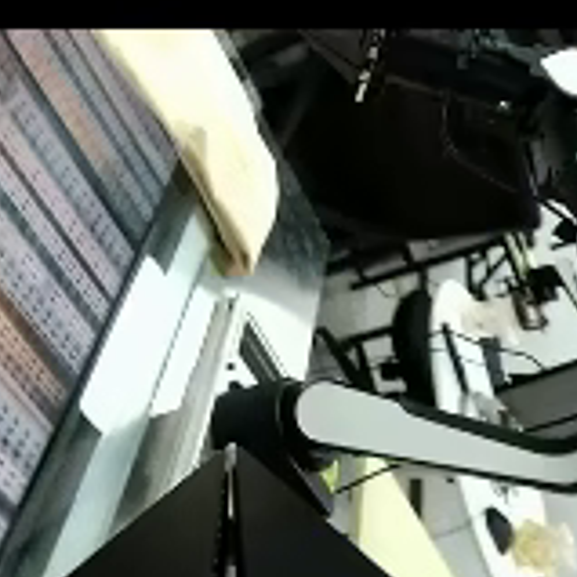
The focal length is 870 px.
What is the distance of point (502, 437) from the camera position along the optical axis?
71.1 centimetres

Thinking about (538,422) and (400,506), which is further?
(538,422)

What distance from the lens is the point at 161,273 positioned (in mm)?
825

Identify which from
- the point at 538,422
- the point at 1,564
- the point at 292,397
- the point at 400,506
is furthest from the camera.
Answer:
the point at 538,422

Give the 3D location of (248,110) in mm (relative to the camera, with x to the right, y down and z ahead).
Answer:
(-47, -206, 1025)

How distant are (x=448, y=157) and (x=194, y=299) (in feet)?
2.769

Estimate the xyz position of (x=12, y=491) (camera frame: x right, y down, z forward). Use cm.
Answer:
(-18.9, 14.0, 58.1)

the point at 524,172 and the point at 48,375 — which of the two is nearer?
the point at 48,375

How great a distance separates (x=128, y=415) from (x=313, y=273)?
1.714ft

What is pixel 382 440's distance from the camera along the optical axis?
724 mm

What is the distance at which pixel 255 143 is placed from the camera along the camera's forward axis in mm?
1014

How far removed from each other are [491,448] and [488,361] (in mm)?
1380

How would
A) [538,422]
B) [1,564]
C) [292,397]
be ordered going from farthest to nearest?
[538,422] → [292,397] → [1,564]

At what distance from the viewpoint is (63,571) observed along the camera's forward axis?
0.586 m

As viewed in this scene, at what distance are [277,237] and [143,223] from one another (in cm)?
30.2

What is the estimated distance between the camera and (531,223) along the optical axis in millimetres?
1565

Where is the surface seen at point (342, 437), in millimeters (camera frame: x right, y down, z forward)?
(46, 125, 730)

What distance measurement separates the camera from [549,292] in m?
2.972

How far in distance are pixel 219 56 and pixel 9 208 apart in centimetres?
42.0

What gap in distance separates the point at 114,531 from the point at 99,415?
9.2cm

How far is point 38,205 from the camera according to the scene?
2.268 ft

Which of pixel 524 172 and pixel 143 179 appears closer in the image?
pixel 143 179

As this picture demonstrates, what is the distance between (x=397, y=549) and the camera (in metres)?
1.067
